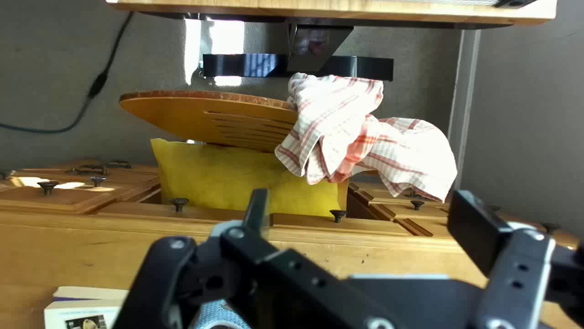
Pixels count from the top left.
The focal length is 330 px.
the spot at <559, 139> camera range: 32.9 inches
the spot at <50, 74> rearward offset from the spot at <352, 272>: 25.5 inches
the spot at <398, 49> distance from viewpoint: 49.3 inches
